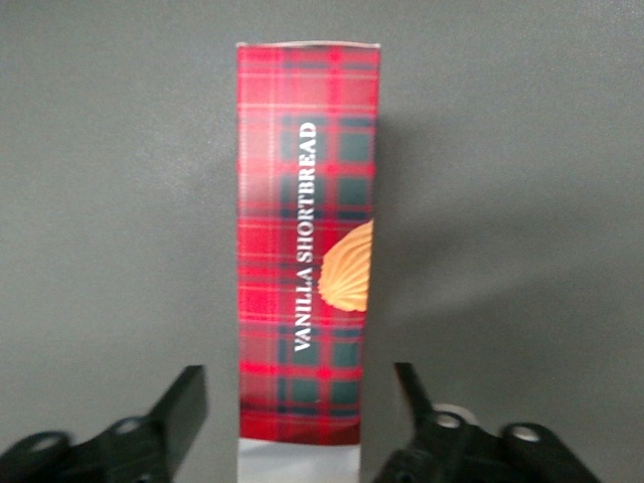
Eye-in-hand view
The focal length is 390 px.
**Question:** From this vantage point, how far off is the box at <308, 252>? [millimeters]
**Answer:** 116mm

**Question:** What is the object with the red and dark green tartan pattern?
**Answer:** A box of vanilla shortbread.

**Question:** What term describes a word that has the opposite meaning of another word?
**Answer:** An antonym.

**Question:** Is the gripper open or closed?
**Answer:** It is open.

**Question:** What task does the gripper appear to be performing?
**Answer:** Approaching a box, apparently to grasp it.

